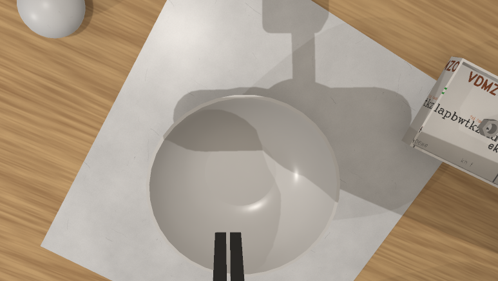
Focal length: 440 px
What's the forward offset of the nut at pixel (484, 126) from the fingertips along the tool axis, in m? 0.308 m.
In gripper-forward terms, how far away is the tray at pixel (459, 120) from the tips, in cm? 31.7 cm.
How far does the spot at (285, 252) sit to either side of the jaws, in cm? 5.8 cm right.
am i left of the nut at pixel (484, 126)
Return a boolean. True
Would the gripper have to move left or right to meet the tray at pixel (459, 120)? Right.
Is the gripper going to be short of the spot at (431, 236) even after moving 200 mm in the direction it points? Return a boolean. True
